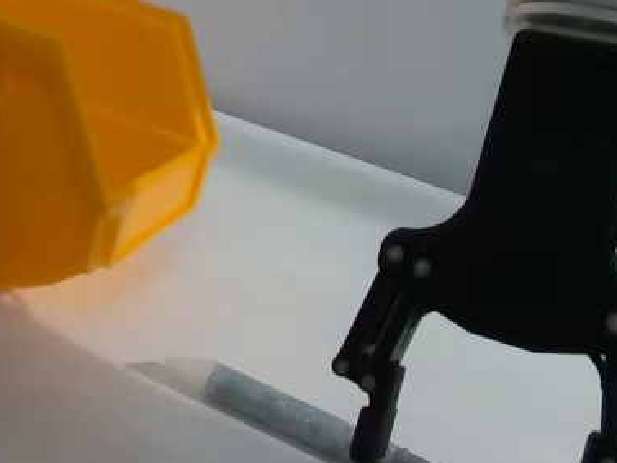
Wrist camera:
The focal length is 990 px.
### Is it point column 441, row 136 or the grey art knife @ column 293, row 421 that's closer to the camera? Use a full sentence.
Between point column 441, row 136 and the grey art knife @ column 293, row 421, the lens is nearest to the grey art knife @ column 293, row 421.

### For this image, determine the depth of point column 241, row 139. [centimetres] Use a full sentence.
In camera coordinates, point column 241, row 139 has a depth of 78 centimetres.

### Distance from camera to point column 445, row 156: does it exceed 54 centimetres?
yes

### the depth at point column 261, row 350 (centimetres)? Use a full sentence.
Point column 261, row 350 has a depth from the camera of 45 centimetres.

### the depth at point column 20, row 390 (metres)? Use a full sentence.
Point column 20, row 390 sits 0.37 metres from the camera.

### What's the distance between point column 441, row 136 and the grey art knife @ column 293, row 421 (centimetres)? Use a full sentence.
The straight-line distance between point column 441, row 136 and the grey art knife @ column 293, row 421 is 47 centimetres.

